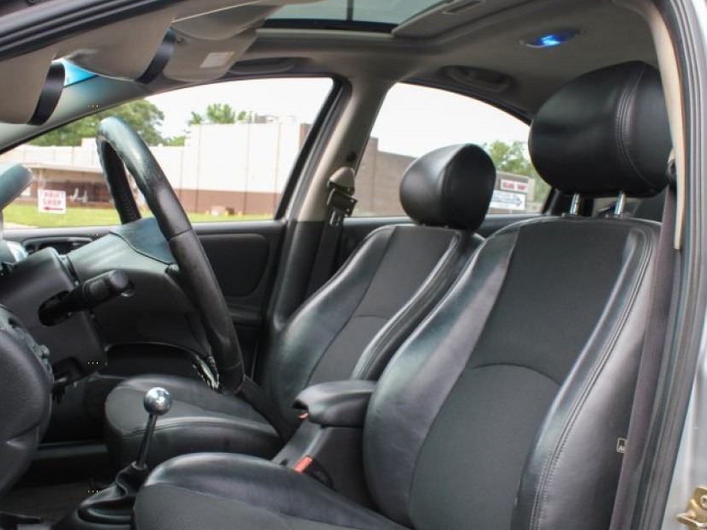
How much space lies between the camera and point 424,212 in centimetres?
228

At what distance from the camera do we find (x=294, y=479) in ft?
5.44

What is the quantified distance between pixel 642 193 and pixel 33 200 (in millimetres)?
1709

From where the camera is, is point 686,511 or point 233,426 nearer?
point 686,511

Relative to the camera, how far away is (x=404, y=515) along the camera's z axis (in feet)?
5.50

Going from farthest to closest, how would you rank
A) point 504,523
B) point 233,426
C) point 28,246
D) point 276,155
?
point 276,155 → point 28,246 → point 233,426 → point 504,523

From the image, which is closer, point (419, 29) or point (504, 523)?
point (504, 523)

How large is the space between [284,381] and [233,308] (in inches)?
19.6

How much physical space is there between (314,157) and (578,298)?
1.79m

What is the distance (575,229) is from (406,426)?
0.54 m

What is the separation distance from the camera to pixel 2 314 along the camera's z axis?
3.93 ft

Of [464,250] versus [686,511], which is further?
[464,250]

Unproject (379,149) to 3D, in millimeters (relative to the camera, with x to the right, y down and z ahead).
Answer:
(101, -453, 3108)

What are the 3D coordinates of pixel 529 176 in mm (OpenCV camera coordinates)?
(673, -338, 3038)

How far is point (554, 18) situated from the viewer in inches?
95.5

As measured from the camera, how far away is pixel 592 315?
1.45 meters

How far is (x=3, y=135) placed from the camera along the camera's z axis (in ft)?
7.06

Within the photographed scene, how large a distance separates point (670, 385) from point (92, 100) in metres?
1.83

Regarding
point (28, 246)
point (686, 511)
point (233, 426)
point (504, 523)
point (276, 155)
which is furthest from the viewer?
point (276, 155)

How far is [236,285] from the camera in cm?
298

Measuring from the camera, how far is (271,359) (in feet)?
8.69

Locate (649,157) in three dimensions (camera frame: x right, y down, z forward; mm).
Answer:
(526, -190, 1409)

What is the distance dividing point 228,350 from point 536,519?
73 cm
